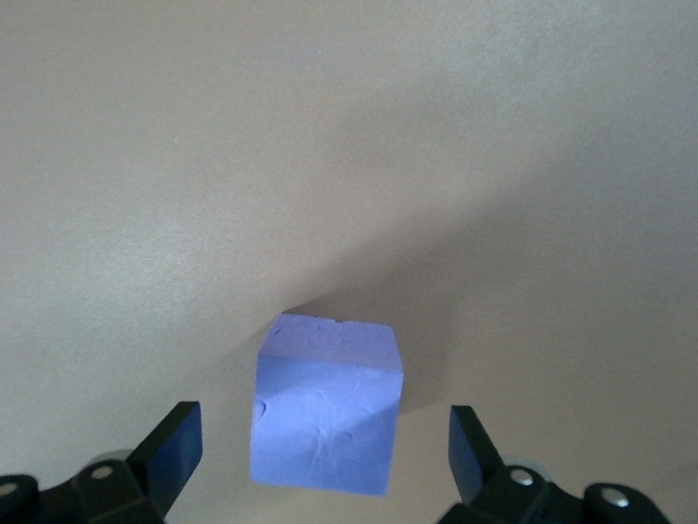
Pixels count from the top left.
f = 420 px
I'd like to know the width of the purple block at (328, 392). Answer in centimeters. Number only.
5.8

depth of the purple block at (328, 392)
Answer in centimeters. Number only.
17.2

